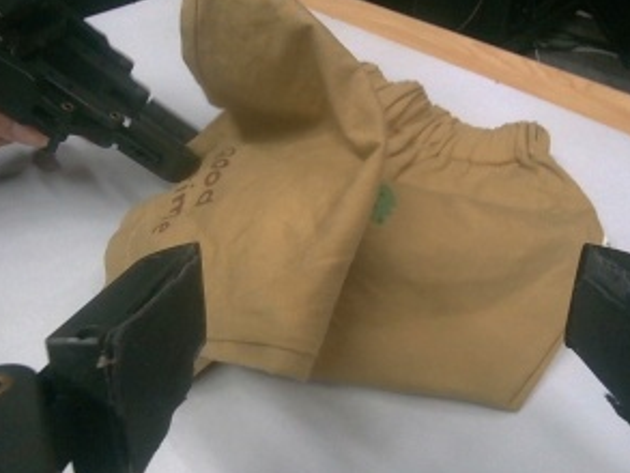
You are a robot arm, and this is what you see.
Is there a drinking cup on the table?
No, there isn't one.
Which one's further back, point 121,467 or point 284,155? Answer in a sentence.
Of point 121,467 and point 284,155, the one farther from the camera is point 284,155.
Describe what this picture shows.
A pair of tan shorts with an elastic waist and printed lettering lies partly folded on a white table, with black gripper parts around it.
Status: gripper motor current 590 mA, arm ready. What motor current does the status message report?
The gripper motor current is 590 mA.
Find the depth of the shorts seen at 444,235. Answer in a sentence.
As far as I can tell, the shorts seen at 444,235 are 212mm from the camera.
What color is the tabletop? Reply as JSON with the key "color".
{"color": "white"}
Distance of point 192,398 from the lens? Answer in a sentence.
The camera is separated from point 192,398 by 206mm.
